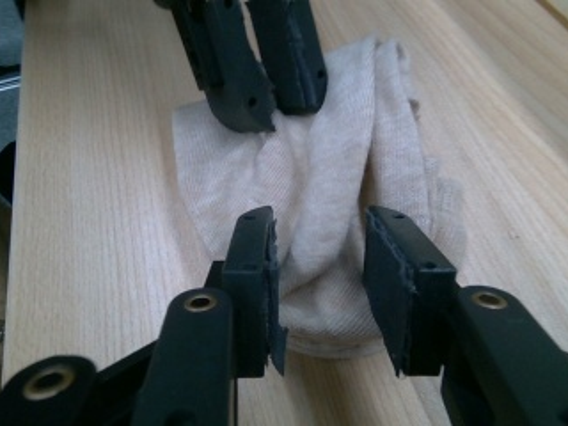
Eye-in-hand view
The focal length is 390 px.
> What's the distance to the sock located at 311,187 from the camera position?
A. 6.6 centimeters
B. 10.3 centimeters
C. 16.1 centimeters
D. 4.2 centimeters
B.
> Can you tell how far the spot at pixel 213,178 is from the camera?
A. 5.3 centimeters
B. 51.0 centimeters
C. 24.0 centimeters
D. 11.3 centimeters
D.
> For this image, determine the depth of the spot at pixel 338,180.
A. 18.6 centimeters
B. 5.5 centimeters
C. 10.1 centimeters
C.
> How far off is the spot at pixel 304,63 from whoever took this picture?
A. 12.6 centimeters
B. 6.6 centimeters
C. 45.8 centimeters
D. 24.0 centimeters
A.
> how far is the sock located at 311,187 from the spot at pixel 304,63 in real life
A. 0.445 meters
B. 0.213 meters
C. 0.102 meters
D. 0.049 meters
D.
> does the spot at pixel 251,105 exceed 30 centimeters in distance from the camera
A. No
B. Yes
A.
